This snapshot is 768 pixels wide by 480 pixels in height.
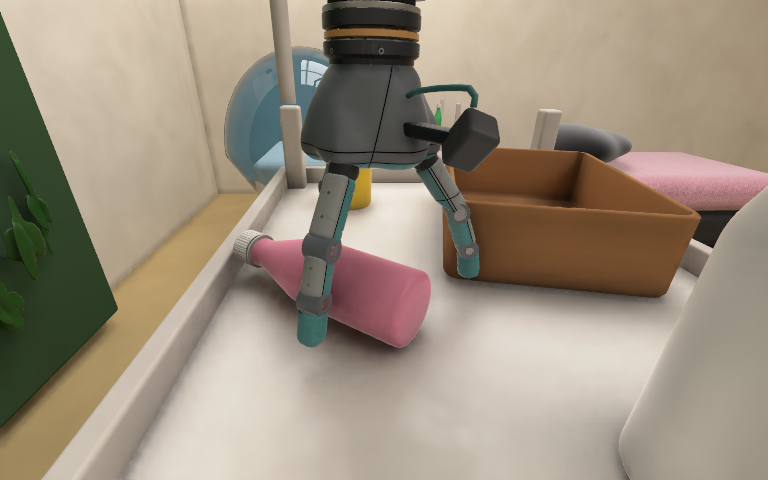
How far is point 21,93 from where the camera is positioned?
38.46 inches

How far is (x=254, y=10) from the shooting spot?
2.304 m

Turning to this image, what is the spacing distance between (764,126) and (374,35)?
440.3 cm

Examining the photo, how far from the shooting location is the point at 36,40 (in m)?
1.232

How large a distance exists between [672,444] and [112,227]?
6.634ft

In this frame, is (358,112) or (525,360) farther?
(525,360)

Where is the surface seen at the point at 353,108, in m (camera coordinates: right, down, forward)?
(-0.018, -0.076, 0.196)

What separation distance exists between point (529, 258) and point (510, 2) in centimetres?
280.2

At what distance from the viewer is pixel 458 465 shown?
171mm

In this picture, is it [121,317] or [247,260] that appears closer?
[247,260]

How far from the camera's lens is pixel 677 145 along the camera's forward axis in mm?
2970

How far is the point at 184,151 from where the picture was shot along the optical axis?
2289mm

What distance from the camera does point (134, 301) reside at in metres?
1.506

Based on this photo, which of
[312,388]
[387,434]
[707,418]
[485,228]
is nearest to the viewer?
[707,418]

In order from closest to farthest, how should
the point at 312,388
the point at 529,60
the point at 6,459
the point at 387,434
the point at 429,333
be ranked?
the point at 387,434 < the point at 312,388 < the point at 429,333 < the point at 6,459 < the point at 529,60

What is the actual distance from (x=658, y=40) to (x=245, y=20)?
9.972ft

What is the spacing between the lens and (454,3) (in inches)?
93.63

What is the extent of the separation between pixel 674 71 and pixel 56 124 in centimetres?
391.8

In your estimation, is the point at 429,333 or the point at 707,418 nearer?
the point at 707,418

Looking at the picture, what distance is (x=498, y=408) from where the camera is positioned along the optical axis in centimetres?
20.1

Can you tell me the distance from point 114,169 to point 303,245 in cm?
190.8

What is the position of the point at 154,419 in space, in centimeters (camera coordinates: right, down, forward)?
(-12.7, 9.9, 18.8)

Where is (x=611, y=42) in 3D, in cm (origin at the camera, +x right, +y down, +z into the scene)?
(171.4, -148.8, 256.8)
